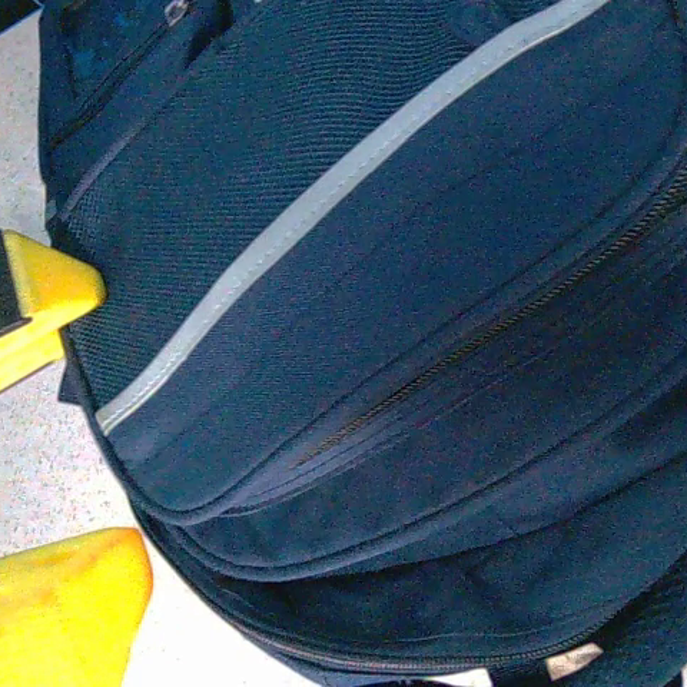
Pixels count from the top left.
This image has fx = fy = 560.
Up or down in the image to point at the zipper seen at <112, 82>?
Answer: up
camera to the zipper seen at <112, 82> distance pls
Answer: around 10.6 inches
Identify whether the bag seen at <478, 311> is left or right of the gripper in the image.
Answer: right
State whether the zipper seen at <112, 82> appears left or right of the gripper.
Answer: left
